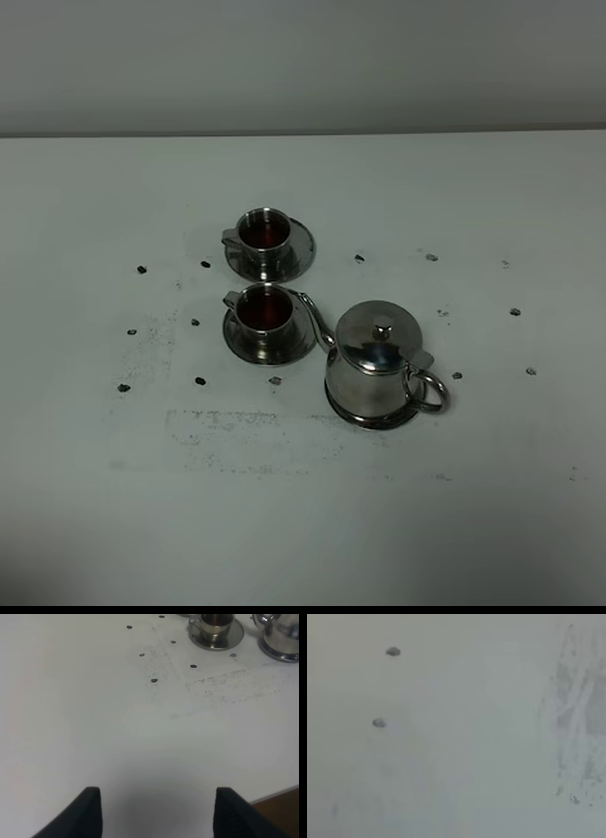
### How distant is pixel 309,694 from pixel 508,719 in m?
0.137 m

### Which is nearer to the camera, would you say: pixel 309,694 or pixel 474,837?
Pixel 474,837

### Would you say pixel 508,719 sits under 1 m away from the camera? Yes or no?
Yes

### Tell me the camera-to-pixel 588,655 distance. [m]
0.516 m

